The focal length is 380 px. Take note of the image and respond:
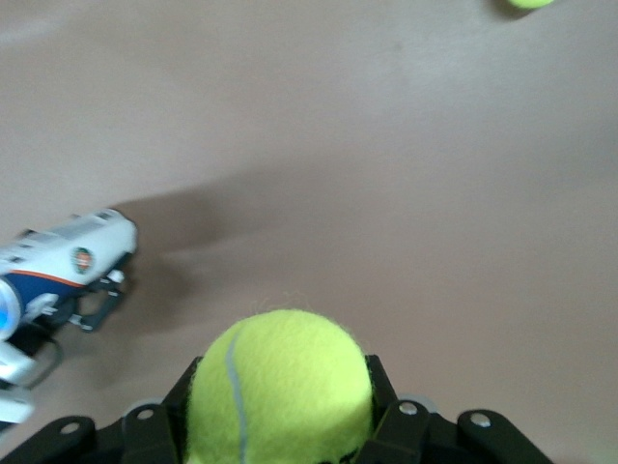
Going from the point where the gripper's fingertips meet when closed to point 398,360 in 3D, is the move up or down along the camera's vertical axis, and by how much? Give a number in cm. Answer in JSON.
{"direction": "down", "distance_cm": 12.6}

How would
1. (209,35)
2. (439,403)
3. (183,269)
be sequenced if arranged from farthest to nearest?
(439,403) → (183,269) → (209,35)

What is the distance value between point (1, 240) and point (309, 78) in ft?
1.618

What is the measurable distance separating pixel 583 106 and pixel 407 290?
30.1 centimetres

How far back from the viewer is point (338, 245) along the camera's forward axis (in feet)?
1.641

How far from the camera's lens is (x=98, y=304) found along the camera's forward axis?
476mm

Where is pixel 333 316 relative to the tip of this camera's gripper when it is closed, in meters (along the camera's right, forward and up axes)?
(0.043, 0.369, -0.058)

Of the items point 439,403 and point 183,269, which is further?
point 439,403

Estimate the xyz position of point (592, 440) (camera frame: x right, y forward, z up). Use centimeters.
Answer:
(42.8, 56.5, -31.4)

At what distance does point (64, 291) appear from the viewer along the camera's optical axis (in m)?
0.367

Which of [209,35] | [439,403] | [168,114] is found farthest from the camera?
[439,403]

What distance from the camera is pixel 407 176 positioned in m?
0.466

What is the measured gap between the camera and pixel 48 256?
357 millimetres

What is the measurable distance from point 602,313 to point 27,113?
802 millimetres

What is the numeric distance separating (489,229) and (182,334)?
45.8 cm

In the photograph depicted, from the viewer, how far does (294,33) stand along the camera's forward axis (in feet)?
1.398

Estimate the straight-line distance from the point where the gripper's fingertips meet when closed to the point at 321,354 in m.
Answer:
0.051

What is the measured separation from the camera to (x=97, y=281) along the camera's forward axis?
0.431 metres

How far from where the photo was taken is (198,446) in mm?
110

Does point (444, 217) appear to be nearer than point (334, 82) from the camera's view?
No

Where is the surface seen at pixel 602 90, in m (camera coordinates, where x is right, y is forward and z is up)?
(0.330, 0.421, 0.163)

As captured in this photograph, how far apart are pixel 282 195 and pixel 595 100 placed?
38.2 cm

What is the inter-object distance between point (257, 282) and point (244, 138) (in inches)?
7.73

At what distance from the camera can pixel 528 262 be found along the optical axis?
48.7 cm

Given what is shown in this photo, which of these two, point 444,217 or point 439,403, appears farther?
point 439,403

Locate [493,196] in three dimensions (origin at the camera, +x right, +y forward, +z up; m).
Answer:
(0.229, 0.466, 0.046)

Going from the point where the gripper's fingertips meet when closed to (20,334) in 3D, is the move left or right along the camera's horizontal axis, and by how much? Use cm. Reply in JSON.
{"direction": "left", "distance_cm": 25.6}
